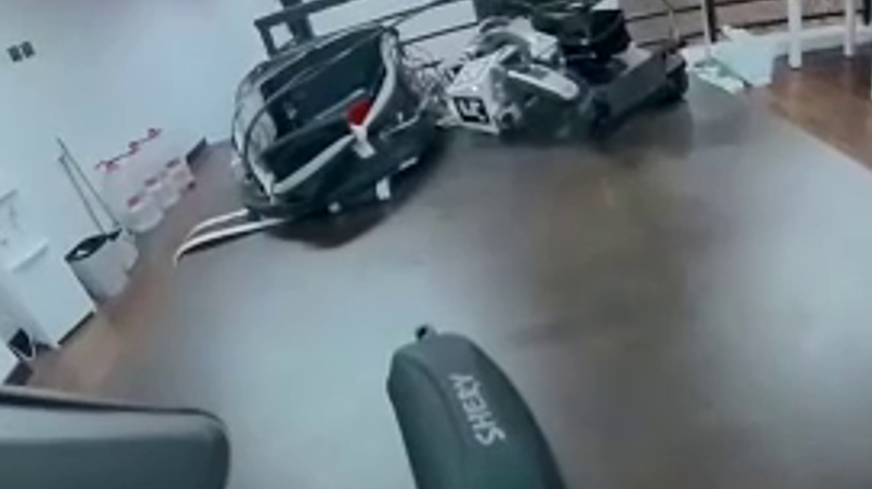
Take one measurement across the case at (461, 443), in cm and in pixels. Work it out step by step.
Real size ≈ 6.7 cm
Opposite edges: (410, 461), (535, 419)
Apparent size = √((535 − 410)² + (461 − 419)²) = 132 px
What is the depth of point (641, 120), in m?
0.564
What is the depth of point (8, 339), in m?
2.014
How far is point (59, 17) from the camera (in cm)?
269.0
